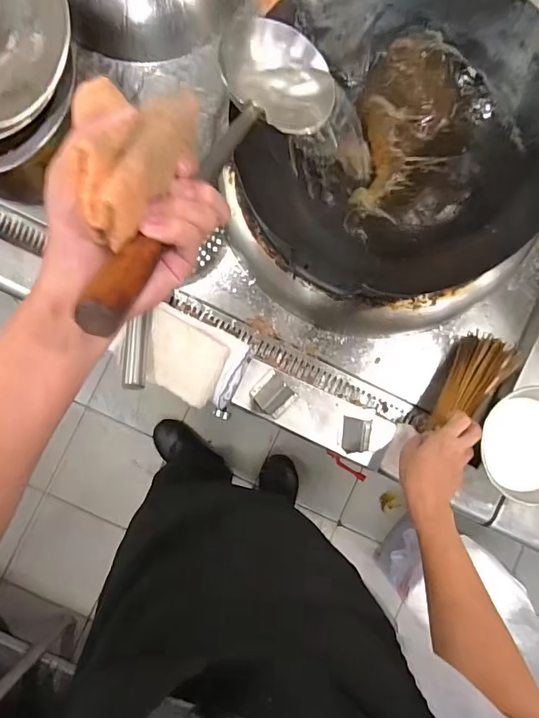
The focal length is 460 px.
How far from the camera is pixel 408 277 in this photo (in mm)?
644

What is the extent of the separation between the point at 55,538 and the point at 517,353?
1.472 meters

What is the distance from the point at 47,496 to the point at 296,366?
1.126 metres

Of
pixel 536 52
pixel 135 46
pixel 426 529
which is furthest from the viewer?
pixel 135 46

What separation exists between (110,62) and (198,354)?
0.534 m

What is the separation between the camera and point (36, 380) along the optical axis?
30.9 centimetres

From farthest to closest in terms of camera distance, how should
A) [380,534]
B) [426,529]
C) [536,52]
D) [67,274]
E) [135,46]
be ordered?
[380,534] > [135,46] > [536,52] > [426,529] > [67,274]

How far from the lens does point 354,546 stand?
1.477 meters

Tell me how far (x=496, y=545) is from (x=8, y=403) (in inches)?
63.23

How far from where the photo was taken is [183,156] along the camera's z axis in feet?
1.073

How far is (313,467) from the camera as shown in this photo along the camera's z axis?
1509mm

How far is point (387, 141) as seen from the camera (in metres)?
0.686

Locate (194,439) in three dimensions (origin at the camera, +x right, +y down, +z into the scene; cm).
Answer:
(-24.2, 26.7, 146.7)

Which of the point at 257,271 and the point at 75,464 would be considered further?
the point at 75,464

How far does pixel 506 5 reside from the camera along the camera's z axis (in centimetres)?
63.4

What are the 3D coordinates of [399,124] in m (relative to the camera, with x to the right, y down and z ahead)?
(0.184, -0.327, 0.669)

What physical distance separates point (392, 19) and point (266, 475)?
1.172 meters

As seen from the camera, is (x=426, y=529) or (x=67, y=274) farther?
(x=426, y=529)

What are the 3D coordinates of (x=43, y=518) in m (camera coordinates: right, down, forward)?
(-0.741, 0.528, 1.479)

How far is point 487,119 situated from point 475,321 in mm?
307

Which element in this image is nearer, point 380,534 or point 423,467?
point 423,467

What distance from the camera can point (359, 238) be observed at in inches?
26.05

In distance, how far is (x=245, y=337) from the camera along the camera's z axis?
0.794 meters
